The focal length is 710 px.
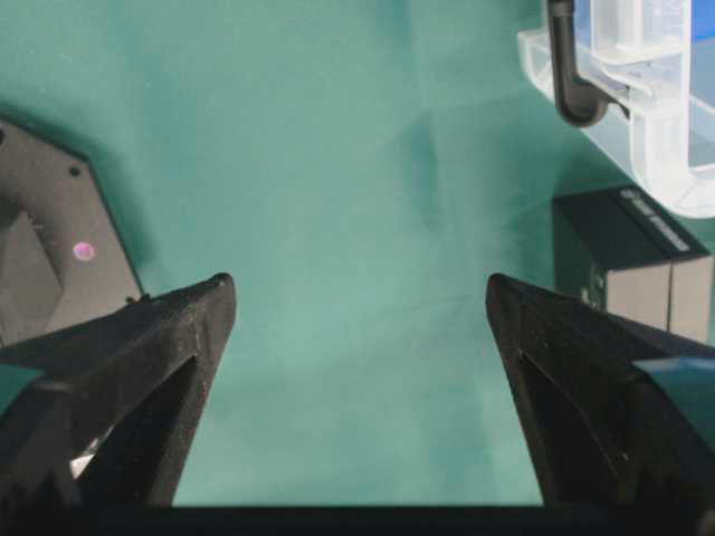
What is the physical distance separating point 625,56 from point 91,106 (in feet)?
0.87

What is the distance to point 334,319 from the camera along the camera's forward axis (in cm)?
43.9

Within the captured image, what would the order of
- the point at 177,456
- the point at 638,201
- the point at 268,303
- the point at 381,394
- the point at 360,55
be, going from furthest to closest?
the point at 381,394, the point at 268,303, the point at 638,201, the point at 360,55, the point at 177,456

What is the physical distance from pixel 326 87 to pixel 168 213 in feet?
0.37

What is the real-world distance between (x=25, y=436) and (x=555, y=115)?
0.35m

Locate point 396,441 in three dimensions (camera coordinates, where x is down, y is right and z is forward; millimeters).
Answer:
(124, 34, 491)

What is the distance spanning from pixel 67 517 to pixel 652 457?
75 millimetres

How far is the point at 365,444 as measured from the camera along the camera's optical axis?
490mm

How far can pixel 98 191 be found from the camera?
37.1 centimetres

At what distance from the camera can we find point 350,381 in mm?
463

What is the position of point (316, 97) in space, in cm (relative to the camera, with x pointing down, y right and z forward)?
(-8.6, -1.5, 37.2)

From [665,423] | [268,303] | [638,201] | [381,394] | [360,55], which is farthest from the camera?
[381,394]

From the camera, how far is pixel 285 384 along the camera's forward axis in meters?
0.46

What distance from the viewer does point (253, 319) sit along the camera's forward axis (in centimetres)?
43.6

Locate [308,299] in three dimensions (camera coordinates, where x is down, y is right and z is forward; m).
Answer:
(0.023, -0.023, 0.431)

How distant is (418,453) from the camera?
0.50 metres

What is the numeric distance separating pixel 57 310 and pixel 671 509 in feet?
1.25

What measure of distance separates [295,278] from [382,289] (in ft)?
0.17

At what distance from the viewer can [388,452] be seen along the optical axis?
49.5 centimetres

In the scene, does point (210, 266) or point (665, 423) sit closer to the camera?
point (665, 423)

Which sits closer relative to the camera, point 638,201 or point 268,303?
point 638,201

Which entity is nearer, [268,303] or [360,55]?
[360,55]

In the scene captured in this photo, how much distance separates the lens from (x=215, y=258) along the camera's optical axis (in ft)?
1.36
